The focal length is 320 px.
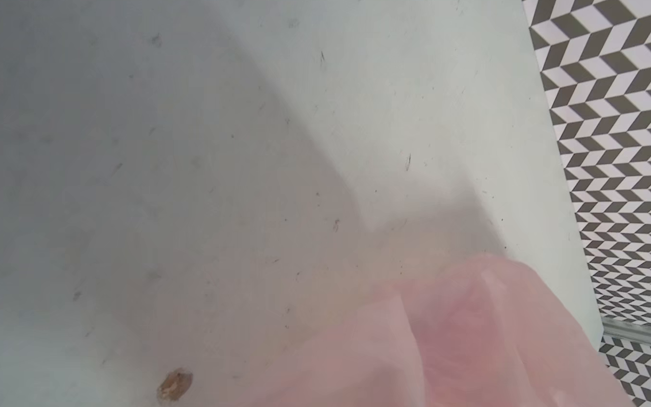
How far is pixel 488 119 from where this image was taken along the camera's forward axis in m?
0.27

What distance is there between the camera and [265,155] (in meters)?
0.16

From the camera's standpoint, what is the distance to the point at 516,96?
0.971ft

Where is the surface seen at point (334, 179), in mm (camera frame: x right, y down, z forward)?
(7, -11, 180)

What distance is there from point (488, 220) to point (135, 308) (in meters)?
0.26

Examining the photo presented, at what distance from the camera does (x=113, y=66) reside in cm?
13.1

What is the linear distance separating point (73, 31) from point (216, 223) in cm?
6.5

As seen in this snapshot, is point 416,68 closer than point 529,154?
Yes

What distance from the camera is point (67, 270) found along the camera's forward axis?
0.405 ft

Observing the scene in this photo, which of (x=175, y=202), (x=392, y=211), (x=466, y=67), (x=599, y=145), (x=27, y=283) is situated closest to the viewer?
(x=27, y=283)

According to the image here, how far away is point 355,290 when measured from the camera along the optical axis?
0.19 meters

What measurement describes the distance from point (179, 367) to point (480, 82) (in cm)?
26.9

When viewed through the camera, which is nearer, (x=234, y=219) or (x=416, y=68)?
(x=234, y=219)

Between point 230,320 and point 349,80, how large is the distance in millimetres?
127

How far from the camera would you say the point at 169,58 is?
0.14 metres

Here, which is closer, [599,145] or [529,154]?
[529,154]

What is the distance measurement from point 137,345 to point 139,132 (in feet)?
0.23

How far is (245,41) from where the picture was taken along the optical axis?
154 mm

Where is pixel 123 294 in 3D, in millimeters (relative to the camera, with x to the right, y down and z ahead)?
(-68, 31, 131)

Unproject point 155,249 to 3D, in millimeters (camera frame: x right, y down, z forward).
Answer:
(-59, 17, 136)

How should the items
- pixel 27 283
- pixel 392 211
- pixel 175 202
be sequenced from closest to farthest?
1. pixel 27 283
2. pixel 175 202
3. pixel 392 211

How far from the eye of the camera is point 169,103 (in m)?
0.14

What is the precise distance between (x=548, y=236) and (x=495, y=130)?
0.621 ft
